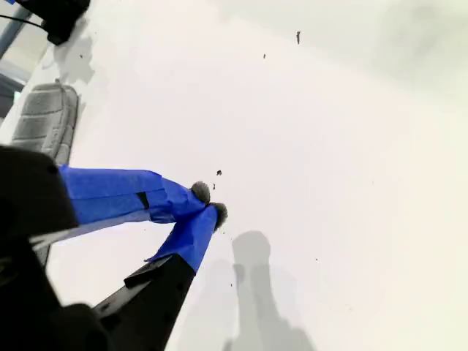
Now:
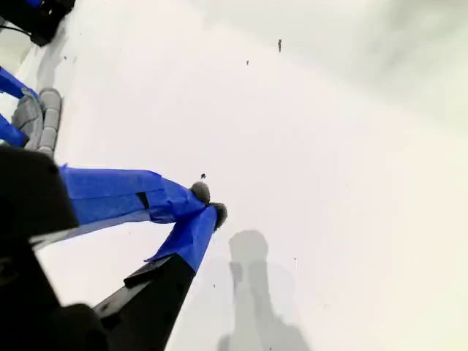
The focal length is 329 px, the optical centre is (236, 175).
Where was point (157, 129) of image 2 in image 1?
[167, 128]
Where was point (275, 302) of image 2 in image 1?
[279, 306]
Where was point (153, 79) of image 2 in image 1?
[164, 77]
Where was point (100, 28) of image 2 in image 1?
[114, 27]
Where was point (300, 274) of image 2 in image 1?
[305, 278]
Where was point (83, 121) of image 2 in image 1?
[96, 119]
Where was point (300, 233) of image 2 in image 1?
[306, 236]
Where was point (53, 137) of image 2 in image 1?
[67, 135]
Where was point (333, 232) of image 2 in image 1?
[340, 236]
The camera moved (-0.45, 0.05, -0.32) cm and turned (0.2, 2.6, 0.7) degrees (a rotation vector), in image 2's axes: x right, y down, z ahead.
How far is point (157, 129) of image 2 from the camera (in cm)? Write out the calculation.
In image 1: (167, 128)
Lens distortion: small
Corrected for the turn = (167, 128) rotated by (-0.2, -2.6, -0.7) degrees = (151, 130)
Shift in x = 151 - 157 = -6 px, too small to triangulate
Depth by eye ~ 25.0 cm
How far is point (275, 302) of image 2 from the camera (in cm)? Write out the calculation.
In image 1: (279, 306)
Lens distortion: small
Corrected for the turn = (279, 306) rotated by (-0.2, -2.6, -0.7) degrees = (266, 306)
Shift in x = 266 - 275 = -9 px, too small to triangulate
Depth by eye ~ 14.2 cm
